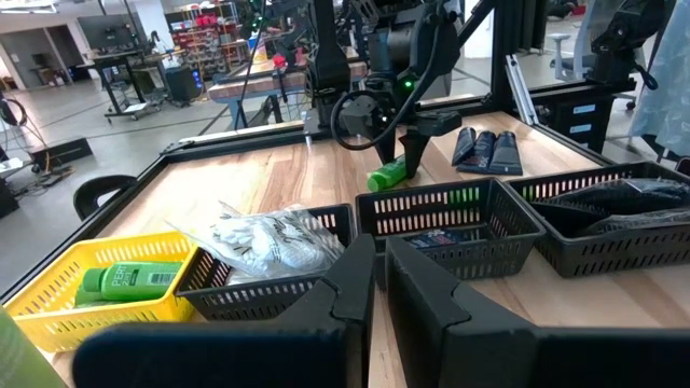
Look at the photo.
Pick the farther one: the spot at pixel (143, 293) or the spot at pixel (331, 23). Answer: The spot at pixel (331, 23).
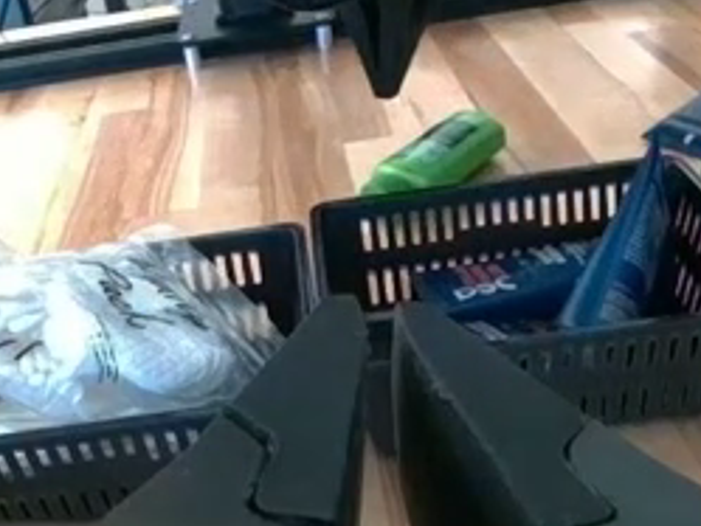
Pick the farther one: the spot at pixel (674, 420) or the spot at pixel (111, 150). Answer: The spot at pixel (111, 150).
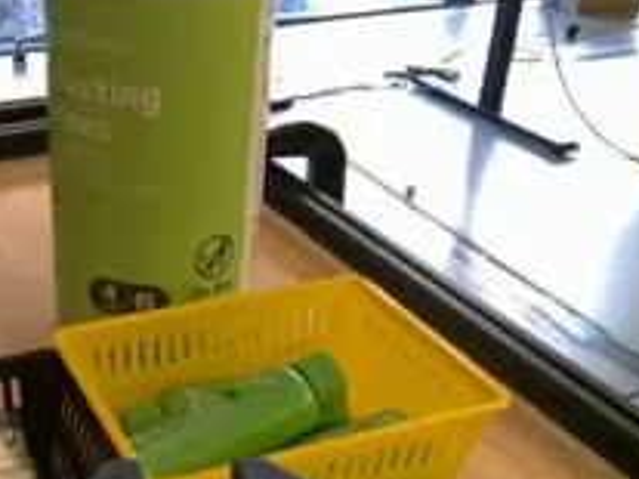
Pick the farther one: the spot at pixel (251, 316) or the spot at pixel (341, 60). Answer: The spot at pixel (341, 60).
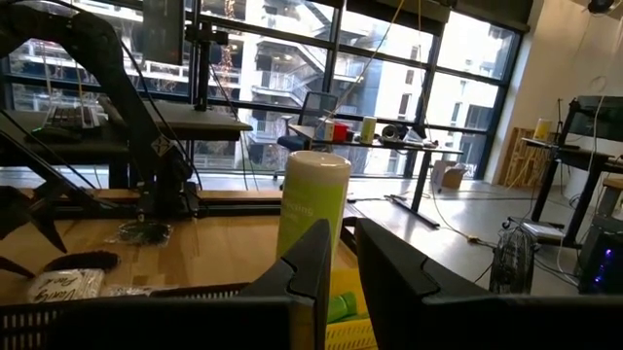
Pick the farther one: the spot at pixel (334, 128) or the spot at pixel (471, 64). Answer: The spot at pixel (471, 64).
